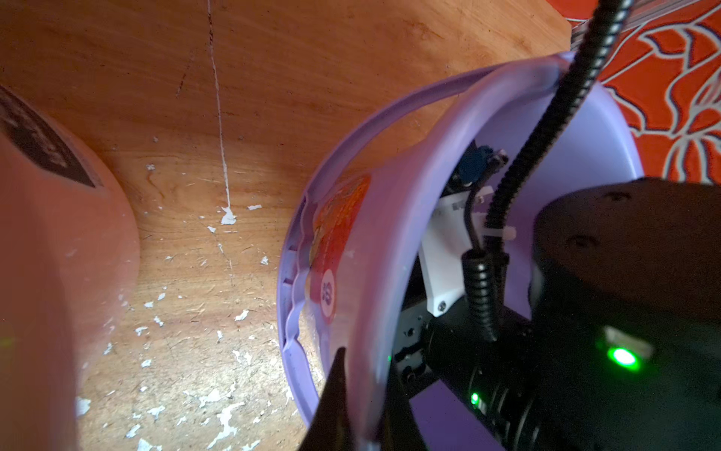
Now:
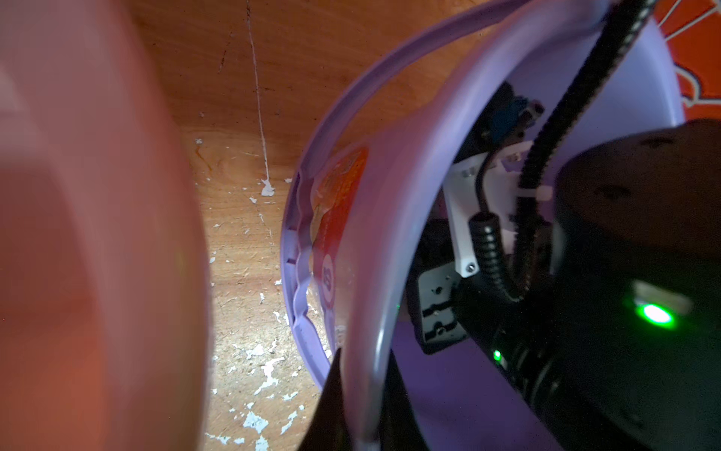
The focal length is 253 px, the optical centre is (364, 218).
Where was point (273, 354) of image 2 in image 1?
[231, 399]
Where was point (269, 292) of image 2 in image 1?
[227, 329]
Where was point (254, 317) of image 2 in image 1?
[209, 358]
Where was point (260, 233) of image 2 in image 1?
[219, 265]
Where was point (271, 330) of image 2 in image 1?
[229, 372]
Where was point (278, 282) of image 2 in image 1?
[239, 317]
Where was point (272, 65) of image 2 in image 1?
[236, 90]
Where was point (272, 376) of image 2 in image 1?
[230, 424]
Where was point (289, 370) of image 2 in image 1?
[250, 416]
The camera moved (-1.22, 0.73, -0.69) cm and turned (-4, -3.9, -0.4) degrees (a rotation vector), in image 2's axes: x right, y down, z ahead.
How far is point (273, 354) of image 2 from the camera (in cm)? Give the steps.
In image 1: (231, 399)
Lens distortion: small, but non-square pixels can throw off triangulation
Depth ≈ 23.2 cm
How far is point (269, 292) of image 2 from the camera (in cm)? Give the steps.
In image 1: (227, 329)
Lens distortion: small
Corrected for the turn = (227, 329) rotated by (4, 3.9, 0.4) degrees = (251, 304)
Parallax in x = 251 - 269 = -18 px
Pixels from centre = 251 - 364 = -113 px
Depth = (focal length × move right - pixels from centre × move ahead) / parallax = (253 × (-1.22) - (-113) × (-0.69)) / (-18) = (-308.66 - 77.97) / (-18) = -386.63 / (-18) = 21.5 cm
